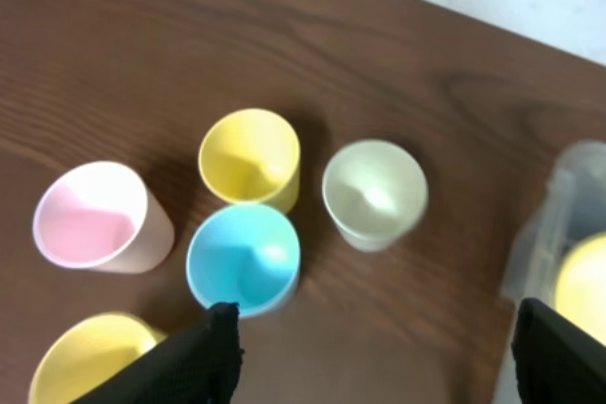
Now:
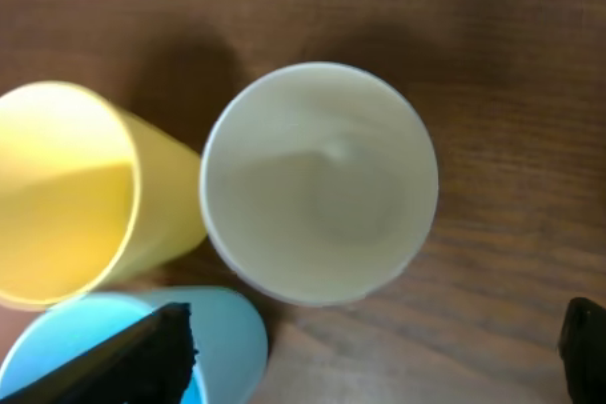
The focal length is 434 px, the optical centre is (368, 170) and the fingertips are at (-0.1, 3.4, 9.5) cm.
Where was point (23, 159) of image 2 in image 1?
[230, 143]
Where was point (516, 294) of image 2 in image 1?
[442, 301]
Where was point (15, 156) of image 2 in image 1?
[226, 140]
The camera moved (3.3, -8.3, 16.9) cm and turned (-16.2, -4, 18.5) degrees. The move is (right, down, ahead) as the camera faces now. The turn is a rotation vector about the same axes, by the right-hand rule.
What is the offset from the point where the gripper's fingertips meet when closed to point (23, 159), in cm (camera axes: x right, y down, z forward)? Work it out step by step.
In image 1: (230, 143)
Lens distortion: small
Without the rotation = (230, 143) rotated by (16.2, 4, -18.5) degrees = (236, 61)
Disparity in x = 236 - 23 = 213 px
Pixels from centre = 236 - 368 = -132 px
Depth = (focal length × move right - pixels from centre × move ahead) / disparity = (434 × 3.3 - (-132) × 16.9) / 213 = (1432.2 - (-2230.8)) / 213 = 3663 / 213 = 17.2 cm
Right of the camera ≈ -13.9 cm
Down from the camera ≈ -0.4 cm
From the fingertips = (right, down, depth) - fingertips = (-13.9, -0.4, 17.2) - (-0.1, 3.4, 9.5) = (-13.8, -3.8, 7.7) cm
Would closing now pinch that exact spot? no
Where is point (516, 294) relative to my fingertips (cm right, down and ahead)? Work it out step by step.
In image 1: (442, 301)
Lens distortion: small
Without the rotation = (442, 301) rotated by (16.2, 4, -18.5) degrees = (488, 143)
Disparity in y = 143 - 294 = -151 px
Pixels from centre = 143 - 170 = -27 px
Depth = (focal length × move down - pixels from centre × move ahead) / disparity = (434 × (-8.3) - (-27) × 16.9) / (-151) = (-3602.2 - (-456.3)) / (-151) = -3145.9 / (-151) = 20.8 cm
Right of the camera = (x - centre x) × depth / focal length = (516 - 368) × 20.8 / 434 = 7.1 cm
Down from the camera = (y - centre y) × depth / focal length = (294 - 170) × 20.8 / 434 = 5.9 cm
From the fingertips = (right, down, depth) - fingertips = (7.1, 5.9, 20.8) - (-0.1, 3.4, 9.5) = (7.2, 2.5, 11.3) cm
Would closing now pinch that exact spot? no
